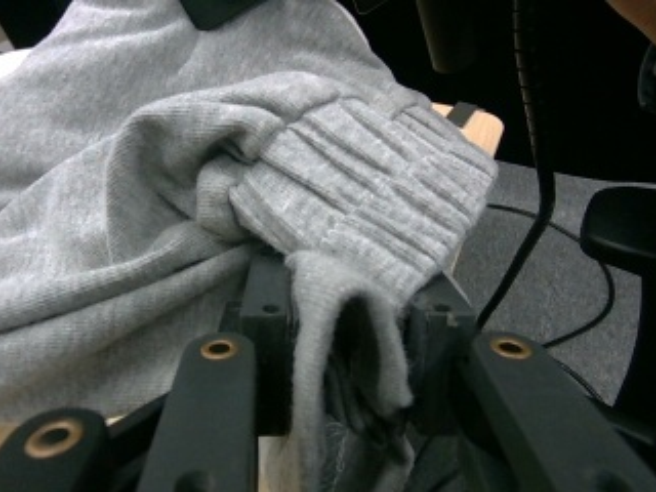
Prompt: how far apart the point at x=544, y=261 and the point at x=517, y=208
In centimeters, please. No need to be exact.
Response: 21 cm

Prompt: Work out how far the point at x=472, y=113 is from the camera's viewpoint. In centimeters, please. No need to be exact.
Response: 45 cm

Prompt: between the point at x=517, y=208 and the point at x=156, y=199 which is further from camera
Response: The point at x=517, y=208

